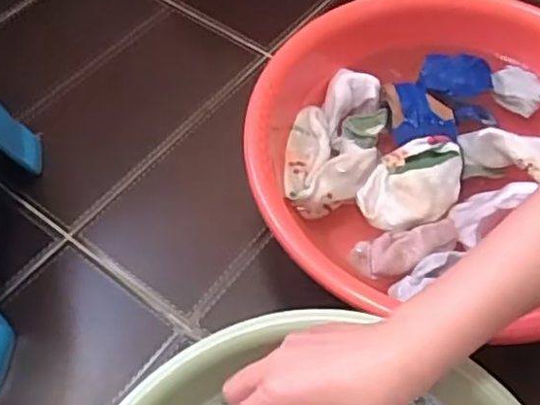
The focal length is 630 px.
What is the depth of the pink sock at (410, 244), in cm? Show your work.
Opposite edges: (355, 269), (456, 230)
Actual size: about 9.1 cm
Apparent size = sqrt((456 - 355)^2 + (269 - 230)^2) = 108 px
Depth = focal length * actual size / apparent size = 630 * 9.1 / 108 = 53.1 cm
